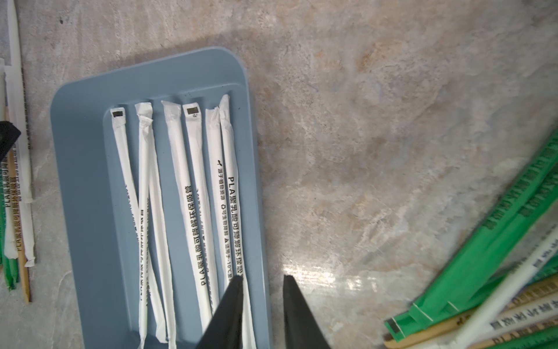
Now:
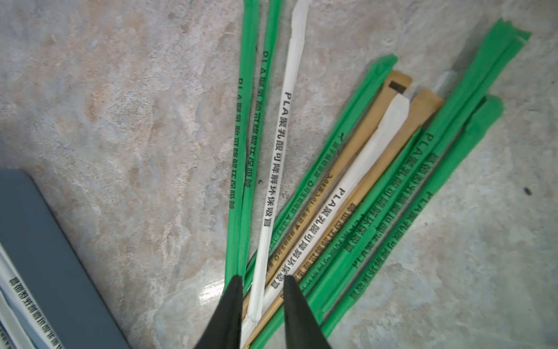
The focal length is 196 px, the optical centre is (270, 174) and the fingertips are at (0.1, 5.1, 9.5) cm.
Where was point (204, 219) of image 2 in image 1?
[434, 223]
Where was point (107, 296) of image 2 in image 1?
[272, 246]
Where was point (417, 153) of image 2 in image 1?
out of view
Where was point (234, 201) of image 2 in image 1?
[497, 223]
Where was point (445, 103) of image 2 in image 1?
out of view
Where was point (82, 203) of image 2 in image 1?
[297, 147]
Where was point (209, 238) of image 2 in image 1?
[429, 244]
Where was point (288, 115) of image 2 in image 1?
out of view
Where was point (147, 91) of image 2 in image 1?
[445, 67]
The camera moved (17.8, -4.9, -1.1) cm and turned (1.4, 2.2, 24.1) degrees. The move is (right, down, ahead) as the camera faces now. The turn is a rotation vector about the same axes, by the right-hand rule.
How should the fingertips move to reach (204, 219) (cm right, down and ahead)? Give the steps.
Same point in image 1: (434, 223)
Lens distortion: small
With the camera's turn undone = (434, 223) rotated by (-1.4, -2.2, -24.1) degrees = (428, 159)
Parallax in x = 428 - 204 = 224 px
Pixels from centre = 428 - 270 = 158 px
Depth = (focal length * move right - pixels from centre * move ahead) / parallax = (196 * 17.8 - 158 * (-1.1)) / 224 = (3488.8 - (-173.8)) / 224 = 3662.6 / 224 = 16.4 cm
Right of the camera ≈ -5.5 cm
Down from the camera ≈ 3.5 cm
From the fingertips = (right, down, depth) - fingertips = (-5.5, 3.5, 16.4) - (0.1, 5.1, 9.5) = (-5.6, -1.6, 6.9) cm
Between the fingers? no
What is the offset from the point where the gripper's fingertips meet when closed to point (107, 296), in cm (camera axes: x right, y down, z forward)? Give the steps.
Same point in image 1: (272, 246)
Lens distortion: small
With the camera's turn undone = (272, 246) rotated by (-1.4, -2.2, -24.1) degrees = (295, 246)
Parallax in x = 295 - 107 = 188 px
Pixels from centre = 295 - 270 = 25 px
Depth = (focal length * move right - pixels from centre * move ahead) / parallax = (196 * 17.8 - 25 * (-1.1)) / 188 = (3488.8 - (-27.5)) / 188 = 3516.3 / 188 = 18.7 cm
Right of the camera ≈ -15.6 cm
Down from the camera ≈ 10.9 cm
From the fingertips = (right, down, depth) - fingertips = (-15.6, 10.9, 18.7) - (0.1, 5.1, 9.5) = (-15.7, 5.8, 9.2) cm
Between the fingers? no
